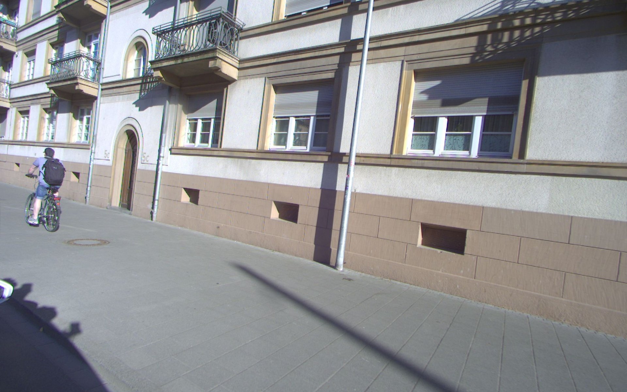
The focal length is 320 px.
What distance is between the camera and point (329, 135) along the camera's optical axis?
7210mm

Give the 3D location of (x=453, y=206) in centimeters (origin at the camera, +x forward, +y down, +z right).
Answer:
(577, 3, 249)

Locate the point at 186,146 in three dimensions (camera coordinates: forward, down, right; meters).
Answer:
(10.24, -1.77, -4.06)

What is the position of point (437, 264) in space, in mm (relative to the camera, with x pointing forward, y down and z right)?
(5865, 1046, 2222)

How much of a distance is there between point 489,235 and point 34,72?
2238 cm

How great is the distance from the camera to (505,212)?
533 centimetres

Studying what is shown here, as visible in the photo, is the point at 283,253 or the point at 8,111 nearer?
the point at 283,253

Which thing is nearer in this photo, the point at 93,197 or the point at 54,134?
the point at 93,197

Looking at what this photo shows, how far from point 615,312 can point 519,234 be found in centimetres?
153

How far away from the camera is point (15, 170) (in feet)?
59.1

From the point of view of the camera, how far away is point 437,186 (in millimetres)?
5977

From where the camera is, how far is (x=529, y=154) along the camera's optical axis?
522 centimetres

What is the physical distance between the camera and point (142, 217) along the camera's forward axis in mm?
10959

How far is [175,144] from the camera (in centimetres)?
1023

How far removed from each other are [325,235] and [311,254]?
559 mm

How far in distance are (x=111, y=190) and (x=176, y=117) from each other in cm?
445

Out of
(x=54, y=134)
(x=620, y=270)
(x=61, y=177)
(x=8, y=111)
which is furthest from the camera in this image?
(x=8, y=111)

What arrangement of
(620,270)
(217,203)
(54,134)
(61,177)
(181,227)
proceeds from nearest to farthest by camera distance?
(620,270) < (61,177) < (217,203) < (181,227) < (54,134)

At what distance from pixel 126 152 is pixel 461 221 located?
39.3ft

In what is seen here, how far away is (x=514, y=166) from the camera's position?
5270 millimetres

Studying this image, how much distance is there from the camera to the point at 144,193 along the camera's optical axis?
11.0m

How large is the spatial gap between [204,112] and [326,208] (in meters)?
5.28
